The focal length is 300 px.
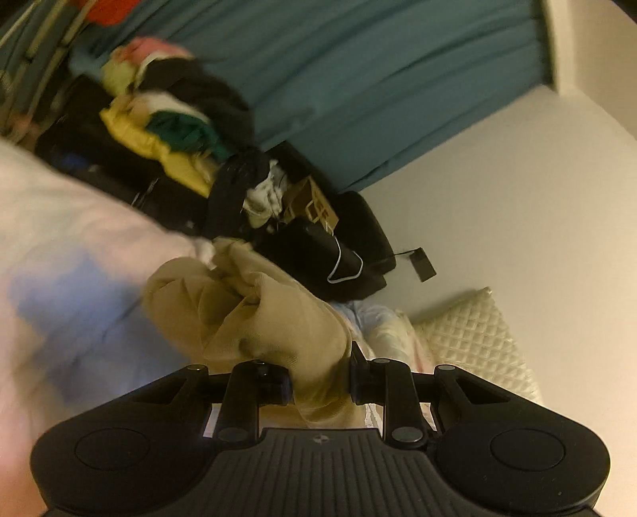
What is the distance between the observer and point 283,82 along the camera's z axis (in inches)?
43.56

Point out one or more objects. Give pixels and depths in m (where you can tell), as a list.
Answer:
- tan garment (254, 310)
- quilted white pillow (477, 341): 1.083 m
- bed (71, 254): 0.230 m
- black couch (358, 222): 1.603 m

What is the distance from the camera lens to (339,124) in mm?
1376

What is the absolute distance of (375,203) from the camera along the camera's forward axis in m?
1.759

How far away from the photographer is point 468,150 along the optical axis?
58.44 inches

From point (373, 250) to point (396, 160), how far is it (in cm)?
62.0

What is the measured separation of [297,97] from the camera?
1.172 metres

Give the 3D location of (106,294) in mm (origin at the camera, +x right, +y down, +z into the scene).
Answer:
(-238, 22, 259)

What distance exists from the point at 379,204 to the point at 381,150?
333 millimetres

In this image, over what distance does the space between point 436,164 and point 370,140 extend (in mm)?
433

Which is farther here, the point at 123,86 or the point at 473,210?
the point at 473,210

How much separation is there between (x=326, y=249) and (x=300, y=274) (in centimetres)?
13.1

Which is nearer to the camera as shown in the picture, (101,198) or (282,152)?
(101,198)

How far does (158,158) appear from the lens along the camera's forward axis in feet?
2.342

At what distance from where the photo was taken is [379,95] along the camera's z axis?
1271 millimetres

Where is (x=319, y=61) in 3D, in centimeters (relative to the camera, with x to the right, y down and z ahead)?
(-1.5, -93.6, 104.7)

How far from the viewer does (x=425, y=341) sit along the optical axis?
111.5 cm

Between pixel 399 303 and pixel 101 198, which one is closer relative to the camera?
pixel 101 198
